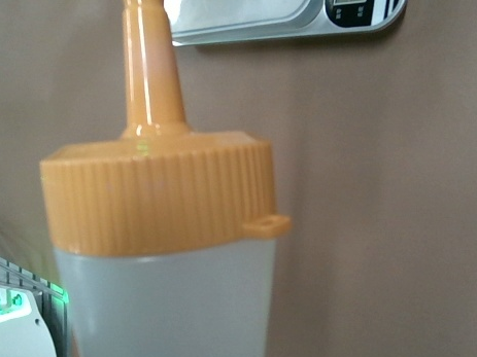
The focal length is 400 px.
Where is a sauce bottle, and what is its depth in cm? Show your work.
Location: (167, 316)
Endpoints: (52, 242), (274, 197)
Apparent size = sqrt((274 - 52)^2 + (242 - 197)^2) = 227 px
Actual size: about 4.6 cm
Depth = focal length * actual size / apparent size = 400 * 4.6 / 227 = 8.1 cm
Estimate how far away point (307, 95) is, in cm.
29.9
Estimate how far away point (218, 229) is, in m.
0.076
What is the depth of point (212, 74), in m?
0.348
